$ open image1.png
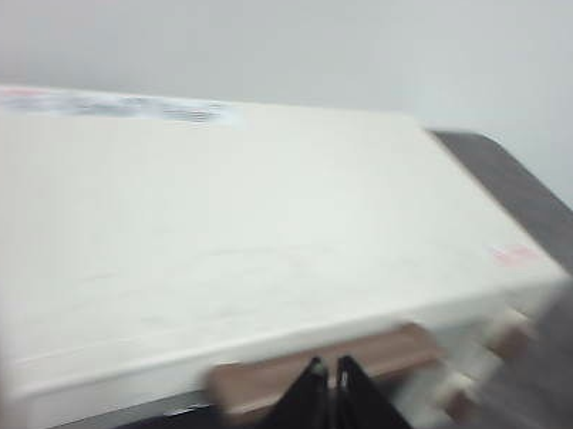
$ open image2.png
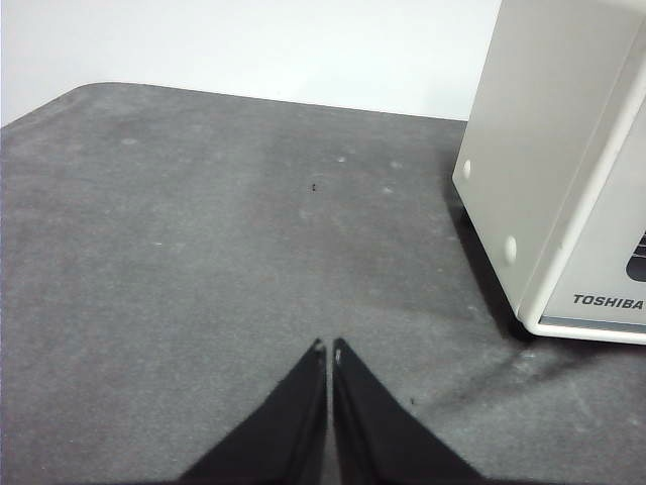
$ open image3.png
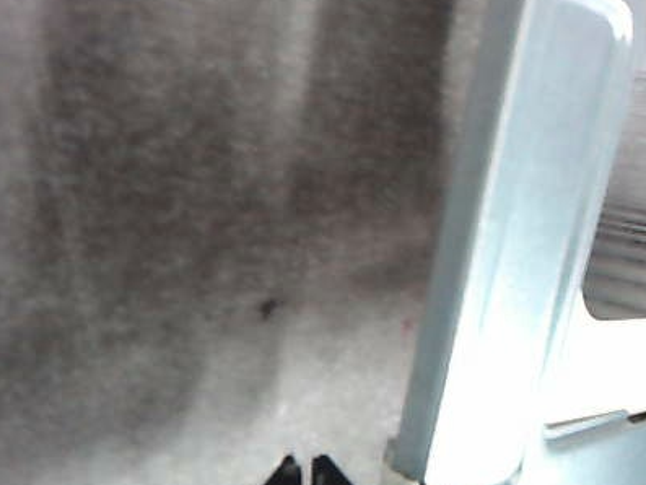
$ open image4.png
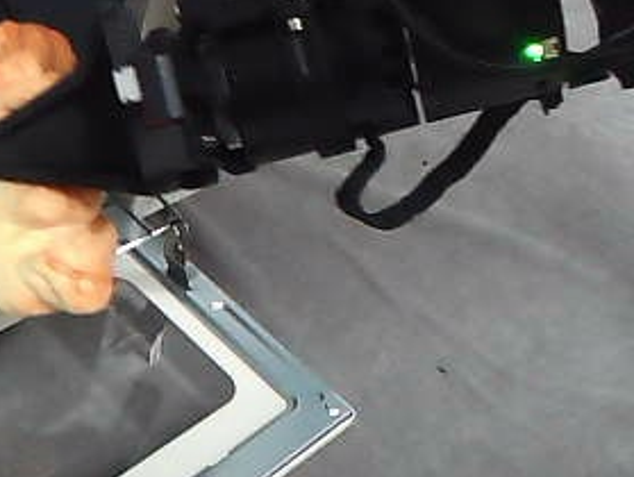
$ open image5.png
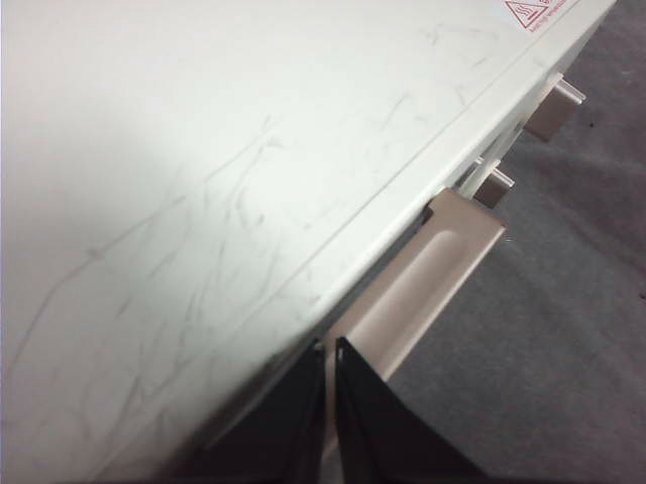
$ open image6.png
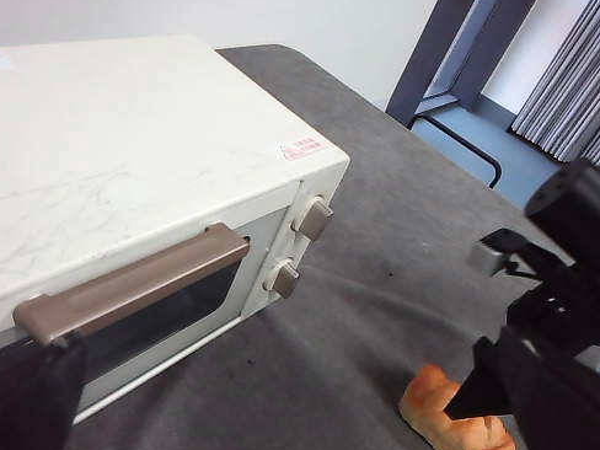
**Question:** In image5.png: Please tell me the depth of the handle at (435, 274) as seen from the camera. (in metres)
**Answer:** 0.152 meters.

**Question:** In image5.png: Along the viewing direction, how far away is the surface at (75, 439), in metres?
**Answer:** 0.107 meters.

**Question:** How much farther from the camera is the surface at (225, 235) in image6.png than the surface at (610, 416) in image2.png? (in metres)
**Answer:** 0.087 meters.

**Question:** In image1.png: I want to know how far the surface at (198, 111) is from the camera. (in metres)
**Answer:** 0.440 meters.

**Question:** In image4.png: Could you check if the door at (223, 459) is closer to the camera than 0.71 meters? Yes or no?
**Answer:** Yes.

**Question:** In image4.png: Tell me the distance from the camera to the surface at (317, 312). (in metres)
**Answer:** 0.571 meters.

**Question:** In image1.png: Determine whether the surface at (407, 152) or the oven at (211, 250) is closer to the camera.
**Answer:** The oven at (211, 250).

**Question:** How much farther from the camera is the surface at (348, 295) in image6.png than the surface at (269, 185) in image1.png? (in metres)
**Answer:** 0.247 meters.

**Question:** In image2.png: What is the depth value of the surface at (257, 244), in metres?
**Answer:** 0.369 meters.

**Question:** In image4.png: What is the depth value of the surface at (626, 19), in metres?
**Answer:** 0.313 meters.

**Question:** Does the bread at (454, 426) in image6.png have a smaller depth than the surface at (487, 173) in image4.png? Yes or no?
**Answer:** Yes.

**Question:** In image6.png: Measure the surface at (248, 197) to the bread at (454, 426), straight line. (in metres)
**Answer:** 0.291 meters.

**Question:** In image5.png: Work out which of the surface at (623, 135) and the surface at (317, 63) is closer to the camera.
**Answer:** The surface at (317, 63).

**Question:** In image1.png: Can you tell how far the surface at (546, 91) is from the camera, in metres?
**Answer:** 1.200 meters.

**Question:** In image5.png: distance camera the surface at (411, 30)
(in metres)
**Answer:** 0.186 meters.

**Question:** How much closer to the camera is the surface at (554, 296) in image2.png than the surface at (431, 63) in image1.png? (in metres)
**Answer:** 0.739 meters.

